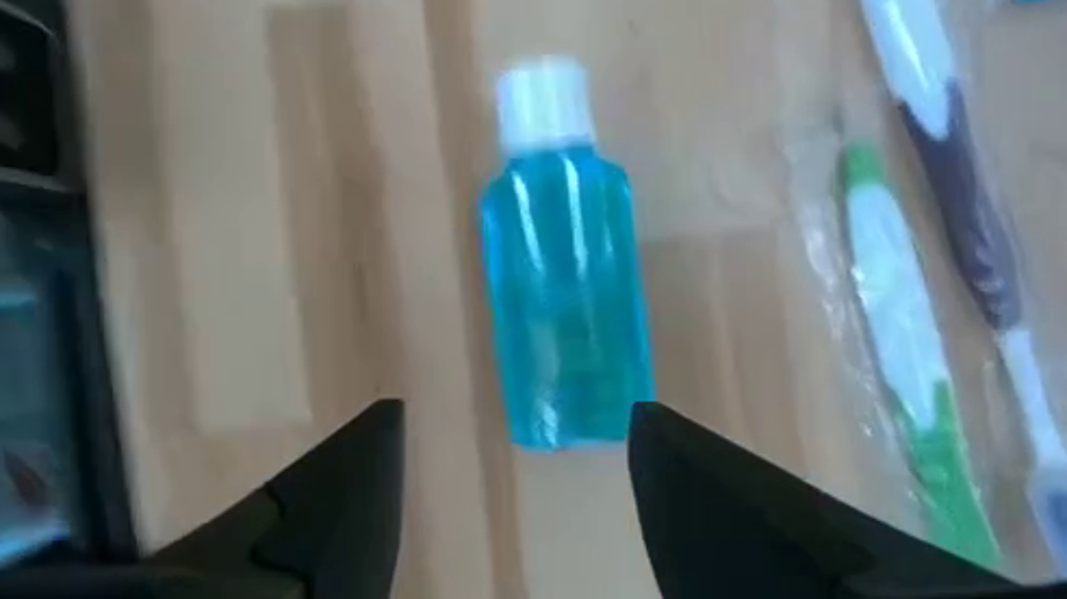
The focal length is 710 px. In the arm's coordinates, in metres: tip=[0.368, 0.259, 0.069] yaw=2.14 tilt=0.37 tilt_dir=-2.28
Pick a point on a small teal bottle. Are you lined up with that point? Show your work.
Small teal bottle: pixel (564, 276)
Where the gripper would land: (522, 386)
Error right in the picture ~ 0.010 m
Error up in the picture ~ 0.025 m
Picture right, in the arm's axes = (cos(yaw), sin(yaw)) = (cos(2.14), sin(2.14)) = (-0.539, 0.842)
Picture up, in the arm's axes = (-sin(yaw), cos(yaw)) = (-0.842, -0.539)
Move = error right * picture right + error up * picture up = 0.010 * (-0.539, 0.842) + 0.025 * (-0.842, -0.539) = (-0.026, -0.005) m
Target = tip + move = (0.368, 0.259) + (-0.026, -0.005) = (0.342, 0.254) m
Length of the move = sqrt((-0.026)**2 + (-0.005)**2) = 0.026 m
Lined up (within 0.02 m)? 0.026 >= 0.02, so no
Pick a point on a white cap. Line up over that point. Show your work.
White cap: pixel (541, 87)
Where the gripper would land: (522, 386)
Error right in the picture ~ 0.005 m
Error up in the picture ~ 0.068 m
Picture right, in the arm's axes = (cos(yaw), sin(yaw)) = (cos(2.14), sin(2.14)) = (-0.539, 0.842)
Picture up, in the arm's axes = (-sin(yaw), cos(yaw)) = (-0.842, -0.539)
Move = error right * picture right + error up * picture up = 0.005 * (-0.539, 0.842) + 0.068 * (-0.842, -0.539) = (-0.060, -0.032) m
Target = tip + move = (0.368, 0.259) + (-0.060, -0.032) = (0.308, 0.227) m
Length of the move = sqrt((-0.060)**2 + (-0.032)**2) = 0.068 m
Lined up before the move (within 0.02 m)? 0.068 >= 0.02, so no
